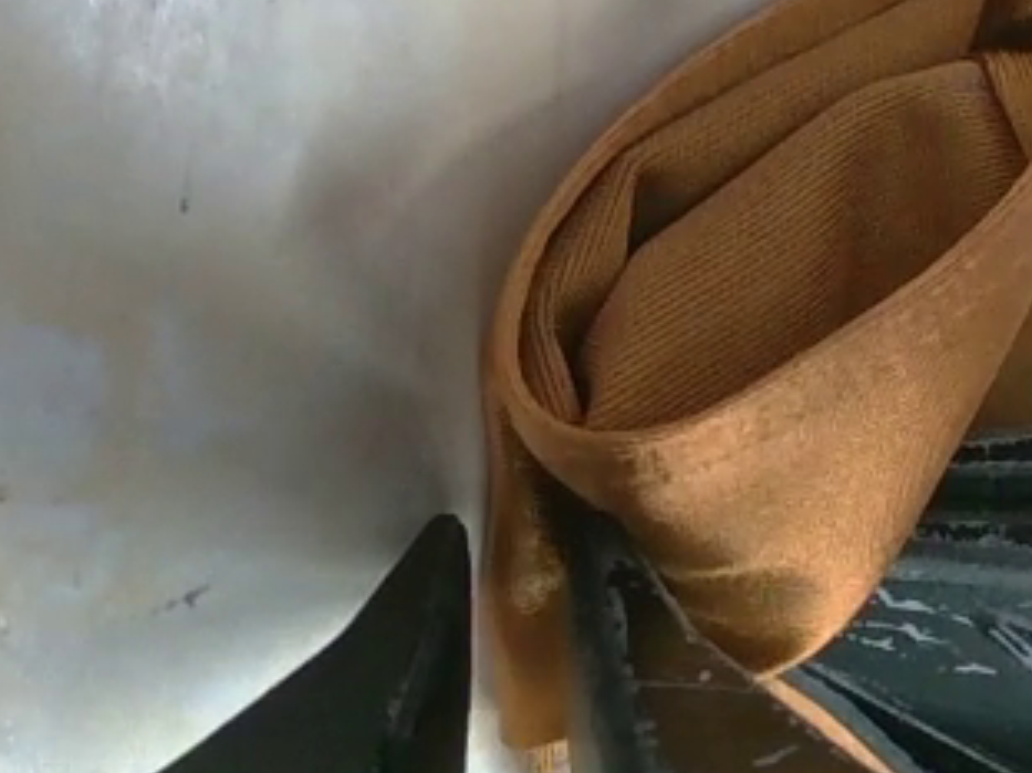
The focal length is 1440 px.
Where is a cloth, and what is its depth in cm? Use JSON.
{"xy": [801, 267], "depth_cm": 13.7}
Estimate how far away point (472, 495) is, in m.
0.150
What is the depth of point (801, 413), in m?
0.125
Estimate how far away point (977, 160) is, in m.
0.139
